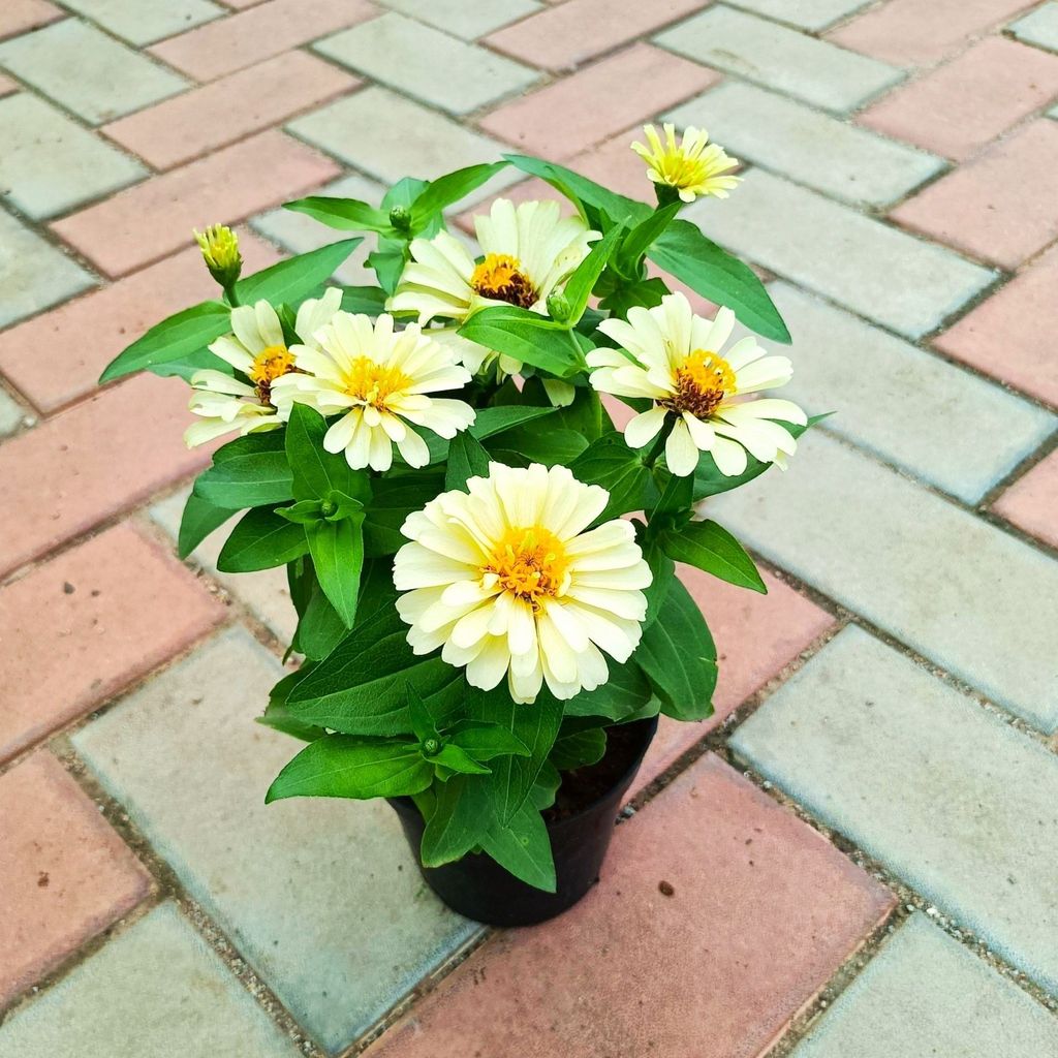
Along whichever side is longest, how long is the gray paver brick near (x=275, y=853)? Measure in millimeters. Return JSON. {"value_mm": 189}
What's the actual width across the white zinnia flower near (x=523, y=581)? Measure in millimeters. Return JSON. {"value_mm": 81}
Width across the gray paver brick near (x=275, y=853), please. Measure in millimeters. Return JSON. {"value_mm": 97}
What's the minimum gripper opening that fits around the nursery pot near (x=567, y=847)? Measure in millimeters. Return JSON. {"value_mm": 117}
